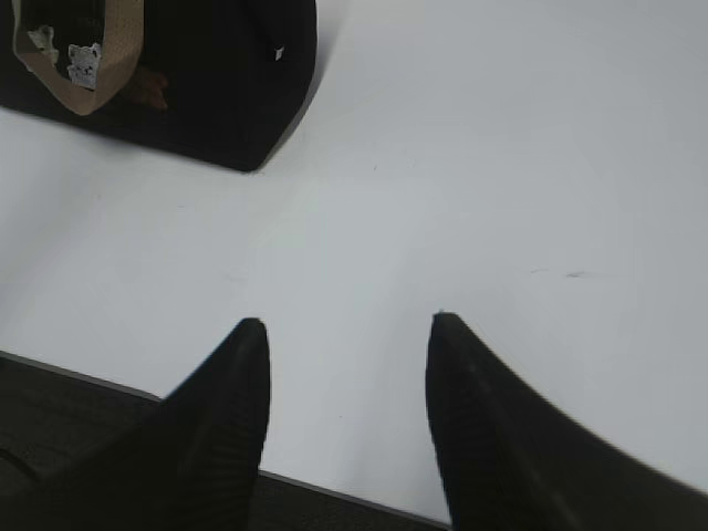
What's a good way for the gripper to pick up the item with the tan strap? Grip the tan strap and lift slowly.
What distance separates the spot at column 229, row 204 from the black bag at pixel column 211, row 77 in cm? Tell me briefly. approx 9.1 cm
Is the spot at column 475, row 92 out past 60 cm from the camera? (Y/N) N
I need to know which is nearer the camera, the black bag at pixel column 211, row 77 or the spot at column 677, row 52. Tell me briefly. Looks like the black bag at pixel column 211, row 77.
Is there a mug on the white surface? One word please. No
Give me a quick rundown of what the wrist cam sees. A mostly bare white tabletop with a few small dark marks on it. A black bag-like item with a tan strap and a small white bear-face print sits at the top left. Two dark gripper fingers reach in from the bottom, and a dark area shows past the table edge at lower left.
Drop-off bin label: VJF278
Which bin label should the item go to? VJF278
